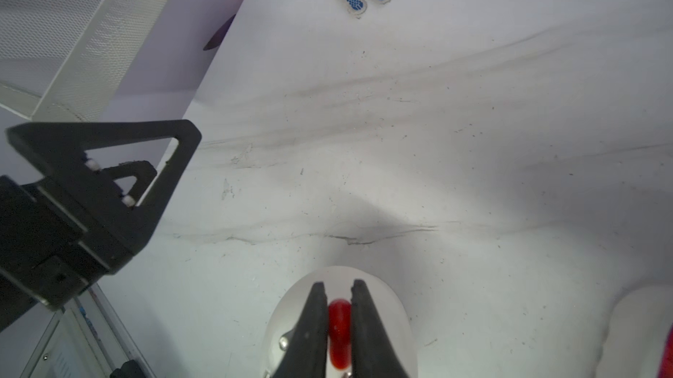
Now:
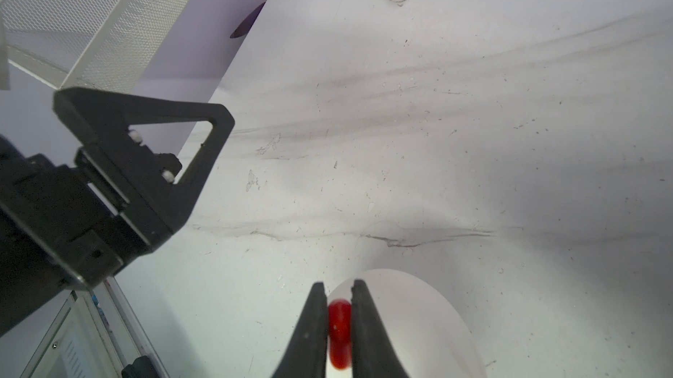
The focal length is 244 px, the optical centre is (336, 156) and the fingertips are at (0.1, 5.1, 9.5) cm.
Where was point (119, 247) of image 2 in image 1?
[83, 270]
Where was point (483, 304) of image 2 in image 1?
[427, 290]
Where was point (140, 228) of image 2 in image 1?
[99, 254]
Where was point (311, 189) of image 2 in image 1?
[280, 195]
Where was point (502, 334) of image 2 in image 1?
[442, 316]
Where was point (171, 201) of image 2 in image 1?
[131, 224]
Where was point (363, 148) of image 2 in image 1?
[326, 155]
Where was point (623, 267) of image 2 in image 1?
[539, 252]
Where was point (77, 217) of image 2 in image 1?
[39, 245]
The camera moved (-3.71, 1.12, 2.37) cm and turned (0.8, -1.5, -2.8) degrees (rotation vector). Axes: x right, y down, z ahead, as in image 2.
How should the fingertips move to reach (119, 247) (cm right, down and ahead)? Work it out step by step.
Same point in image 1: (83, 270)
Lens distortion: small
Without the rotation = (83, 270) rotated by (-0.8, 1.5, 2.8) degrees = (89, 259)
Parallax in x = 89 - 119 = -30 px
Pixels from centre = 89 - 336 = -247 px
Depth = (focal length * move right - pixels from centre * move ahead) / parallax = (244 * (-3.71) - (-247) * 2.37) / (-30) = (-905.24 - (-585.39)) / (-30) = -319.85 / (-30) = 10.7 cm
Right of the camera ~ -9.5 cm
Down from the camera ~ 3.8 cm
From the fingertips = (right, down, depth) - fingertips = (-9.5, 3.8, 10.7) - (0.1, 5.1, 9.5) = (-9.6, -1.3, 1.2) cm
Would closing now pinch that exact spot? no
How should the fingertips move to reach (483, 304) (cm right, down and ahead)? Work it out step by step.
Same point in image 1: (427, 290)
Lens distortion: small
Without the rotation = (427, 290) rotated by (-0.8, 1.5, 2.8) degrees = (428, 300)
Parallax in x = 428 - 483 = -55 px
Pixels from centre = 428 - 336 = 92 px
Depth = (focal length * move right - pixels from centre * move ahead) / parallax = (244 * (-3.71) - 92 * 2.37) / (-55) = (-905.24 - 218.04) / (-55) = -1123.28 / (-55) = 20.4 cm
Right of the camera ~ 12.4 cm
Down from the camera ~ 11.6 cm
From the fingertips = (right, down, depth) - fingertips = (12.4, 11.6, 20.4) - (0.1, 5.1, 9.5) = (12.3, 6.5, 10.9) cm
Would closing now pinch that exact spot? no
